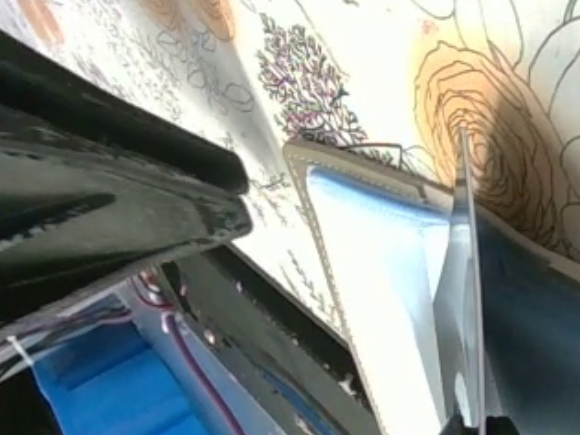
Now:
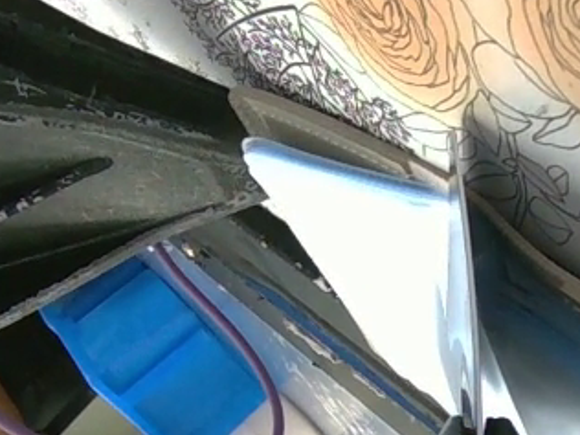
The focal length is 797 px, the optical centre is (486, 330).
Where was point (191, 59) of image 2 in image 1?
[278, 170]
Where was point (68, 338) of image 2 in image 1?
[58, 405]
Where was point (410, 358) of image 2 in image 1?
out of view
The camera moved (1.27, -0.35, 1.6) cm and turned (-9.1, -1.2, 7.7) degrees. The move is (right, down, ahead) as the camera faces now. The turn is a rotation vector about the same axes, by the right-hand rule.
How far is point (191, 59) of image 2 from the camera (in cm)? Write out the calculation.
Match in image 1: (278, 170)
Lens distortion: small
Without the rotation = (278, 170) rotated by (9.1, 1.2, -7.7) degrees = (258, 65)
Parallax in x = 258 - 191 = 67 px
Pixels from centre = 258 - 486 = -228 px
Depth = (focal length * move right - pixels from centre * move ahead) / parallax = (797 * 1.27 - (-228) * 1.6) / 67 = (1012.19 - (-364.8)) / 67 = 1376.99 / 67 = 20.6 cm
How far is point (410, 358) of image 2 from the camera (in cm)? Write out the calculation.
Match in image 1: out of view, so can't triangulate
Depth: about 20.3 cm
